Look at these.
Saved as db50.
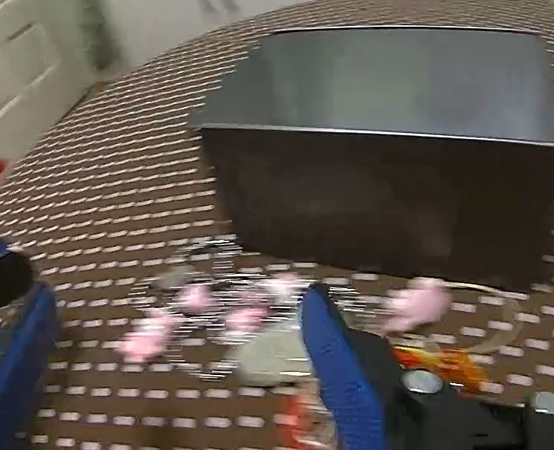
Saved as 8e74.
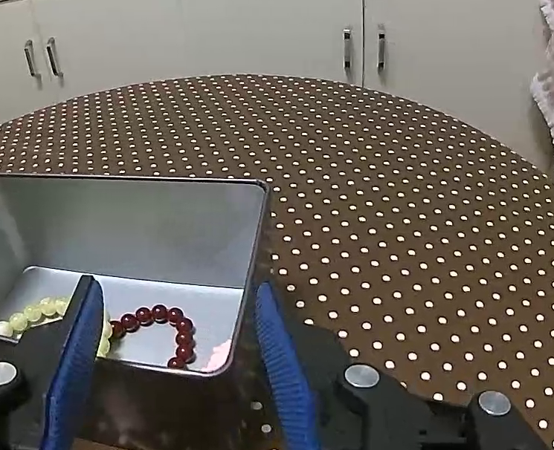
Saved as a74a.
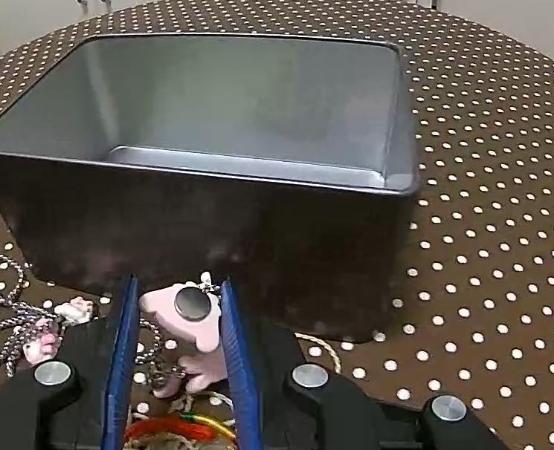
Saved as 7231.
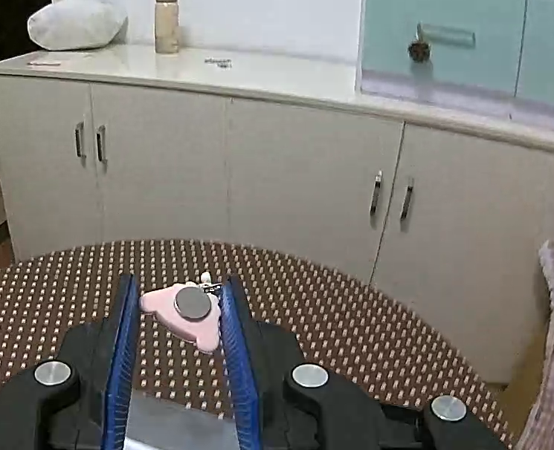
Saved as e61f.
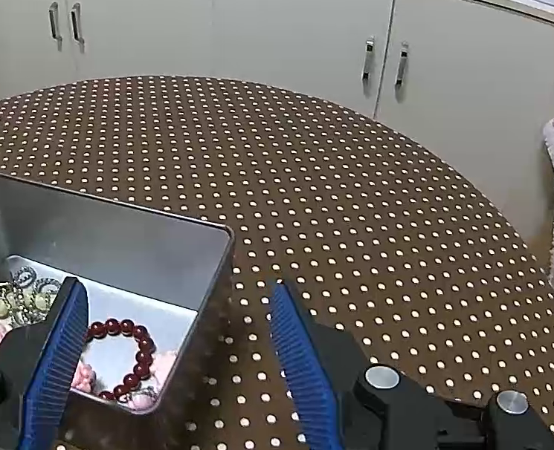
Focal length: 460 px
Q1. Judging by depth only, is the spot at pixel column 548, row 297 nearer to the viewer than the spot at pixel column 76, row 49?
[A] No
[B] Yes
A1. B

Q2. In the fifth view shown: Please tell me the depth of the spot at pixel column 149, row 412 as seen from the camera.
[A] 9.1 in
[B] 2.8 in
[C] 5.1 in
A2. C

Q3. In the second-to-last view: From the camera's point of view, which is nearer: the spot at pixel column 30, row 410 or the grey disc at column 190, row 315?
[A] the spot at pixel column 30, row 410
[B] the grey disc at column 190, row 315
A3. A

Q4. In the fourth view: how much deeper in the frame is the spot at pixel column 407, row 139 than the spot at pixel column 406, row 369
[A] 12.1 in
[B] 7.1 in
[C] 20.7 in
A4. C

